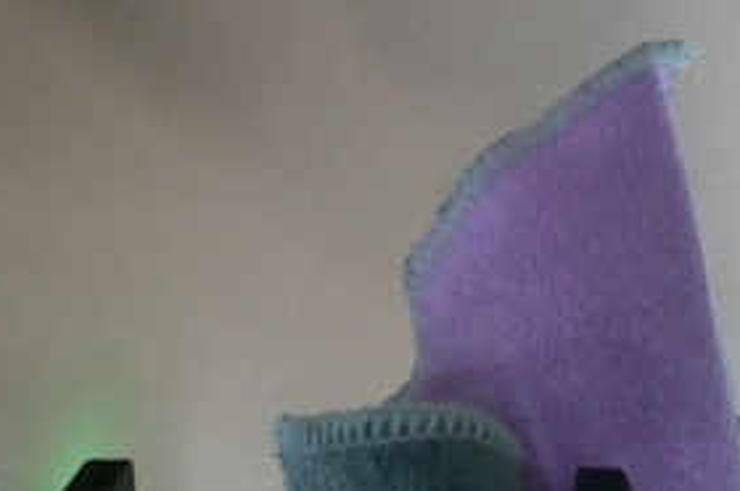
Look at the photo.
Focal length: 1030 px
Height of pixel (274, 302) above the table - 0 centimeters
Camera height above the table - 31 centimeters
